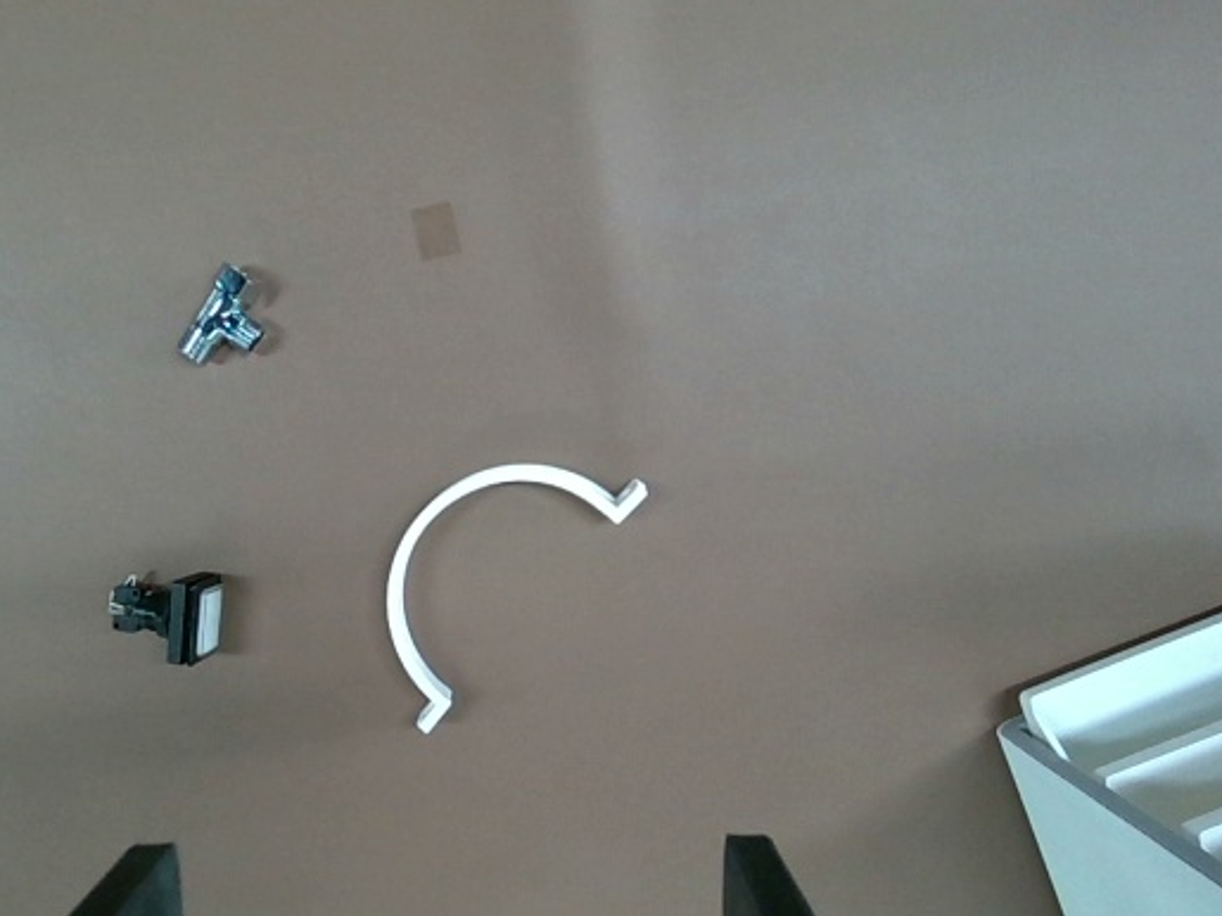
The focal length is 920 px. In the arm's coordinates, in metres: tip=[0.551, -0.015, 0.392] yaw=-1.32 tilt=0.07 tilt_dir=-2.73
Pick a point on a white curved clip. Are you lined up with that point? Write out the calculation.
White curved clip: at (511, 475)
Where the gripper would land: (490, 509)
Error right in the picture ≈ 0.014 m
Error up in the picture ≈ 0.021 m
Picture right, in the arm's axes = (cos(yaw), sin(yaw)) = (cos(-1.32), sin(-1.32)) = (0.248, -0.969)
Picture up, in the arm's axes = (-sin(yaw), cos(yaw)) = (0.969, 0.248)
Move = error right × picture right + error up × picture up = 0.014 × (0.248, -0.969) + 0.021 × (0.969, 0.248) = (0.024, -0.008) m
New position = tip + move = (0.551, -0.015) + (0.024, -0.008) = (0.575, -0.023) m
Length of the move = √(0.024² + (-0.008)²) = 0.025 m
Lined up (within 0.02 m)? 0.025 ≥ 0.02, so no
